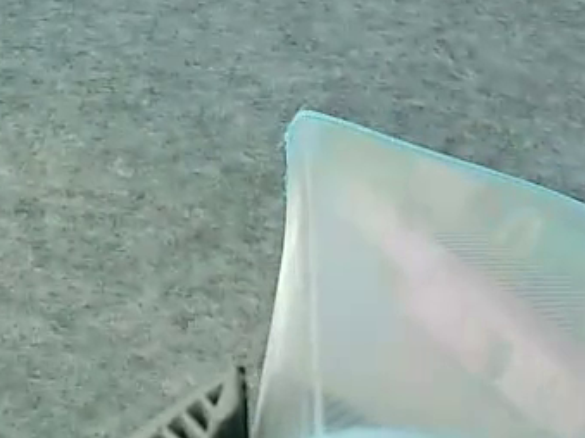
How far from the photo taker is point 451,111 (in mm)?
297

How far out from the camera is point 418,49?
0.319m

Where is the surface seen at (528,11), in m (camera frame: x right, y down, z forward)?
(0.102, -0.089, 0.340)

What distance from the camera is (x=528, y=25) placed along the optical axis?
33.4cm

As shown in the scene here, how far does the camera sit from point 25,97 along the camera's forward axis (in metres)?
0.288

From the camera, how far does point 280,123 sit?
287 millimetres

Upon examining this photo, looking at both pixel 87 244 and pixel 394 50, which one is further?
pixel 394 50

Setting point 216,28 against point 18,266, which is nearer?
point 18,266

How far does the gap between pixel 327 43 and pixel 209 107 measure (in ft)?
0.194

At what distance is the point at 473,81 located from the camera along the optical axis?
310 mm

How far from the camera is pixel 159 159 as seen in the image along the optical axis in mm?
273

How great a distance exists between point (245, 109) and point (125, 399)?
12.0cm

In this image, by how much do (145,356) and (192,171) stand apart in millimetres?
72

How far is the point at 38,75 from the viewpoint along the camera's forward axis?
29.5 centimetres

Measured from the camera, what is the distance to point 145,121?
0.284 metres

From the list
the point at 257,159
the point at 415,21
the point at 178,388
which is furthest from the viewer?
the point at 415,21

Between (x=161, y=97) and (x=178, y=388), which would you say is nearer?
(x=178, y=388)

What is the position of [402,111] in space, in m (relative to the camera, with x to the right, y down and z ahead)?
(0.042, -0.040, 0.295)

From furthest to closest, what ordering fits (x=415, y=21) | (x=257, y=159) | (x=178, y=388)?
(x=415, y=21) → (x=257, y=159) → (x=178, y=388)

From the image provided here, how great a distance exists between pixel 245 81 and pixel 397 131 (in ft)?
0.198

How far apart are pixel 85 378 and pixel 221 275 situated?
5.1 centimetres

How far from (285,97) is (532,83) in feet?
0.327

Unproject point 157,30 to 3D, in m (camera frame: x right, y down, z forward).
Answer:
(-0.052, -0.072, 0.315)
